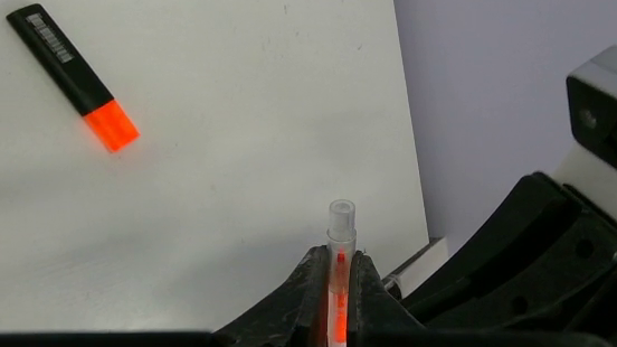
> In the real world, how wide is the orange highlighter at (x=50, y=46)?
I'd say 24 mm.
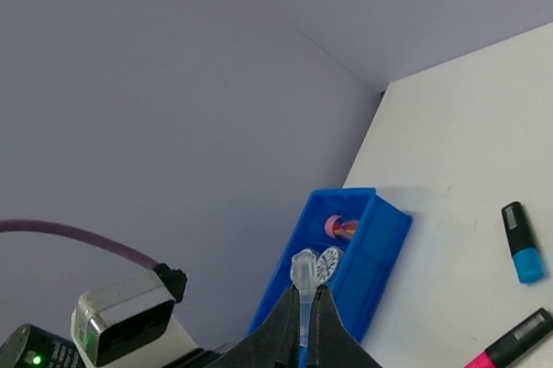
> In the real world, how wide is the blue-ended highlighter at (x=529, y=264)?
I'd say 27 mm.
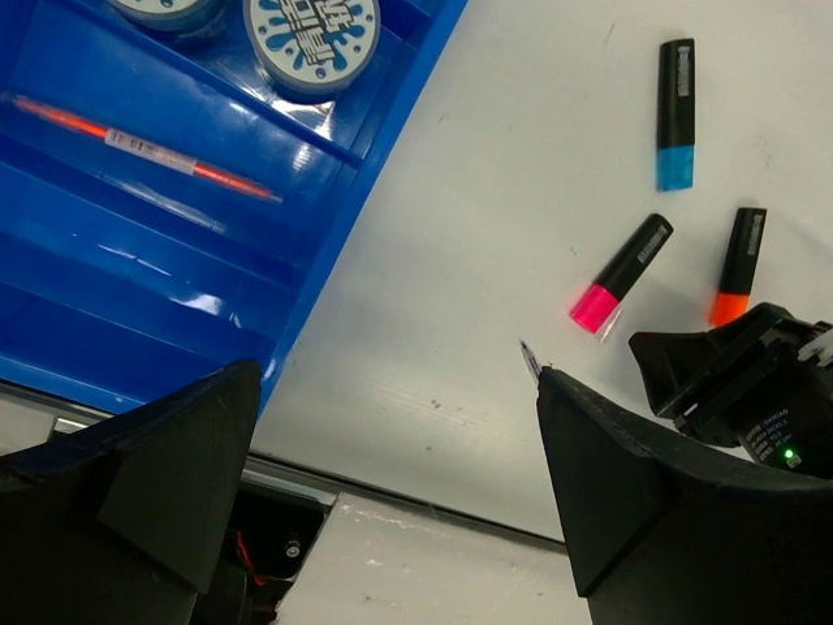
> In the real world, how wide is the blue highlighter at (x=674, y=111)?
I'd say 25 mm.
